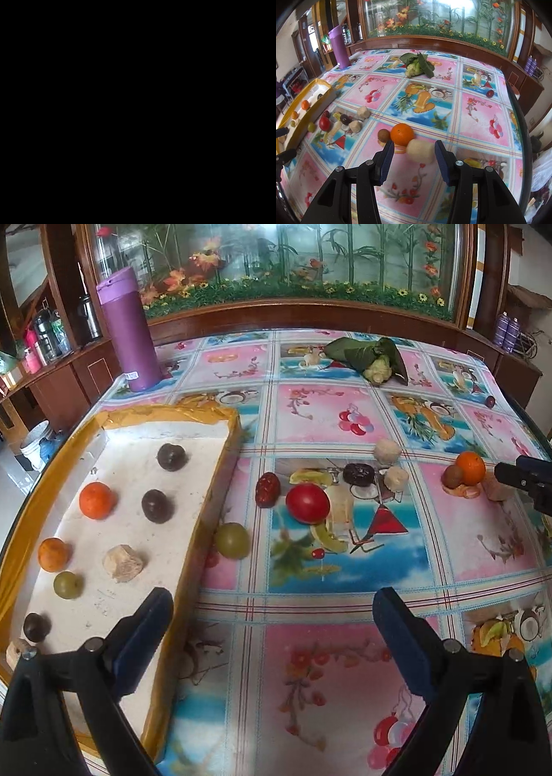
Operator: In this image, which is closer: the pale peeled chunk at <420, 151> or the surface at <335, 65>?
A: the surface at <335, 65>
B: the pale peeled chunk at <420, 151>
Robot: B
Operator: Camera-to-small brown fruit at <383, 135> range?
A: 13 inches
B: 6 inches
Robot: B
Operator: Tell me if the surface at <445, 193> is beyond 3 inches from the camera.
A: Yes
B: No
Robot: A
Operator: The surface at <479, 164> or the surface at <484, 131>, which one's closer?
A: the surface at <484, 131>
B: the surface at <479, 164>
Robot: B
